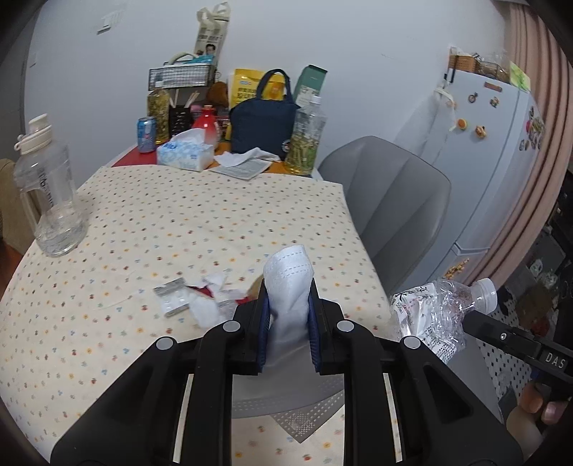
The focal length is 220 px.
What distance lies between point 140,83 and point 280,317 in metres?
1.115

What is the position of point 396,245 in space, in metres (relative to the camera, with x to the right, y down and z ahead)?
(0.330, 0.046, 0.602)

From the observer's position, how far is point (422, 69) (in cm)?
75.3

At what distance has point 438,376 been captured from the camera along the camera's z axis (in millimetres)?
46

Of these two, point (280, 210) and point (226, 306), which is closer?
point (226, 306)

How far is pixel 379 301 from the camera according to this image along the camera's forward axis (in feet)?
1.017

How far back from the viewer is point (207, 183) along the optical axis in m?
0.479

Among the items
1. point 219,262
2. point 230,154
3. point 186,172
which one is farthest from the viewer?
point 230,154

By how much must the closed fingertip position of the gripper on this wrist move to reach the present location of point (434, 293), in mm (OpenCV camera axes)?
(113, 14, 5)

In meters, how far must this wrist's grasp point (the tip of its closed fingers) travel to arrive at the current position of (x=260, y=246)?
0.229

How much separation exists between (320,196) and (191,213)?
1.004 feet

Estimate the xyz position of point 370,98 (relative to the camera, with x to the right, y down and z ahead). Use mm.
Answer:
(403, -630, 872)

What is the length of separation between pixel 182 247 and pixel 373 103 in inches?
40.99

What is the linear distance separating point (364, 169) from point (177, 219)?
61.5cm

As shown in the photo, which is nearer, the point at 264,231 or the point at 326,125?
the point at 264,231

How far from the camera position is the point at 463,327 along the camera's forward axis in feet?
0.398

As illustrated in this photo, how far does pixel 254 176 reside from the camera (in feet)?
1.751

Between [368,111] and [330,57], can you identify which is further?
[368,111]

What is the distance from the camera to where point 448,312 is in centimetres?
12.6

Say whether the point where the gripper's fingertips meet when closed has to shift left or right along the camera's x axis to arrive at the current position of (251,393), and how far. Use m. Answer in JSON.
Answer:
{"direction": "left", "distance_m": 0.017}

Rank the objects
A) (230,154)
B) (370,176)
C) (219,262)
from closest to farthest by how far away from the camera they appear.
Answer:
(219,262) < (230,154) < (370,176)

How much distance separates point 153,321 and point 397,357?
25.5 centimetres

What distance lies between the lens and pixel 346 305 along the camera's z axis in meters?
0.294

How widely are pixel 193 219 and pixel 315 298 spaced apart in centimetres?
33.0

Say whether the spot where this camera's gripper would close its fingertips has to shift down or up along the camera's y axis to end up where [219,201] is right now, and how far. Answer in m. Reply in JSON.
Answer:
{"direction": "up", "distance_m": 0.093}

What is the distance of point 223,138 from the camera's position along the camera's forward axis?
74.3 cm

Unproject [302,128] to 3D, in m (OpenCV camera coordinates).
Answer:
(0.044, -0.270, 0.549)
